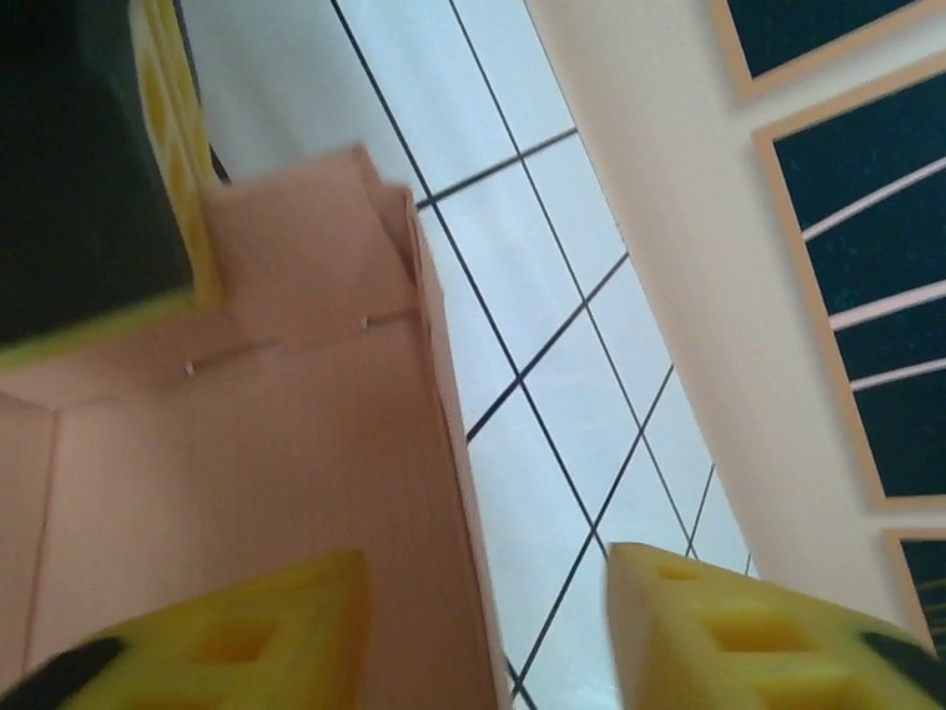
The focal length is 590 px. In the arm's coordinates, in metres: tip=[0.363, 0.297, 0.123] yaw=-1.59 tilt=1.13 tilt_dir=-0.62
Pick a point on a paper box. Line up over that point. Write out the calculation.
Paper box: pixel (266, 488)
Spot straight below the gripper: (178, 588)
Error right in the picture ≈ -0.009 m (as if seen from straight overhead; perspective puts the point's pixel right of the landing spot)
Error up in the picture ≈ 0.020 m
Picture right, in the arm's axes = (cos(yaw), sin(yaw)) = (cos(-1.59), sin(-1.59)) = (-0.019, -1.000)
Picture up, in the arm's axes = (-sin(yaw), cos(yaw)) = (1.000, -0.019)
Move = error right × picture right + error up × picture up = -0.009 × (-0.019, -1.000) + 0.020 × (1.000, -0.019) = (0.020, 0.009) m
Goal = tip + move = (0.363, 0.297) + (0.020, 0.009) = (0.383, 0.306) m
Distance to move = √(0.020² + 0.009²) = 0.022 m
Lined up already (within 0.02 m)? 0.022 ≥ 0.02, so no
